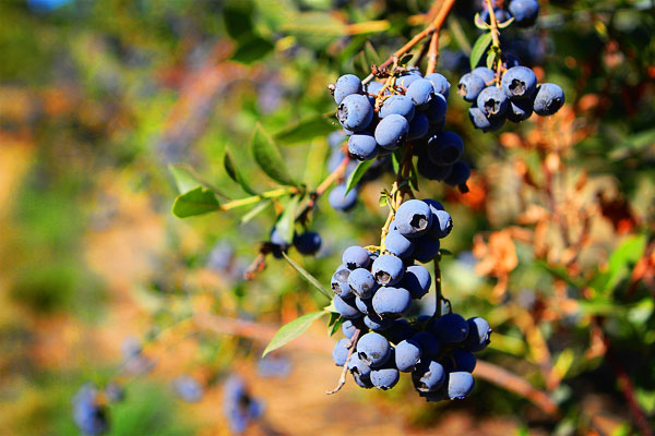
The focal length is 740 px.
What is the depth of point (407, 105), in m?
0.28
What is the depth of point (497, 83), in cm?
31.0
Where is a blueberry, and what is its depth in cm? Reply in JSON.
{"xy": [391, 302], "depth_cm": 27.7}
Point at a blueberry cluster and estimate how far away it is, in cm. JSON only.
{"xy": [392, 300], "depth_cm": 27.7}
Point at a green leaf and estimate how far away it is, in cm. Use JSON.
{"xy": [292, 330], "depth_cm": 31.0}
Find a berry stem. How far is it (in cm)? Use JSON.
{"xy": [346, 363], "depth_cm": 29.5}
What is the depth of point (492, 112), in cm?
30.9
